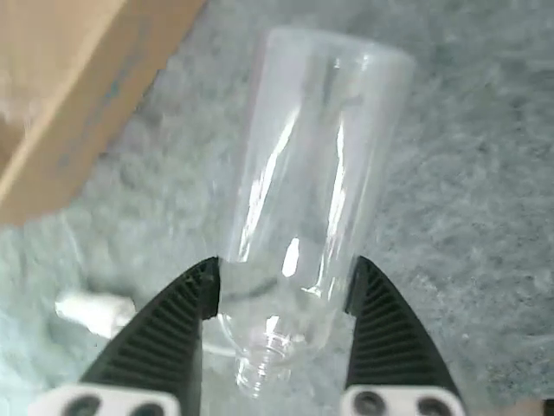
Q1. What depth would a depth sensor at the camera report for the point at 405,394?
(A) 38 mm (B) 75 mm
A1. B

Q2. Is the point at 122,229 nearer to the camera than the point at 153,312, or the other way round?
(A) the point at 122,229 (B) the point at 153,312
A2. B

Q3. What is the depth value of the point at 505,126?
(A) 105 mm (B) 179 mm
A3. B

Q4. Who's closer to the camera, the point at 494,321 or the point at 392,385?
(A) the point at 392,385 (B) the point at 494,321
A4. A

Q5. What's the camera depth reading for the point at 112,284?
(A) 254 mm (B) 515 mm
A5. A

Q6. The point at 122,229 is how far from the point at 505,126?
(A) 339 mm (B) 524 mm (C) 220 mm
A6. C

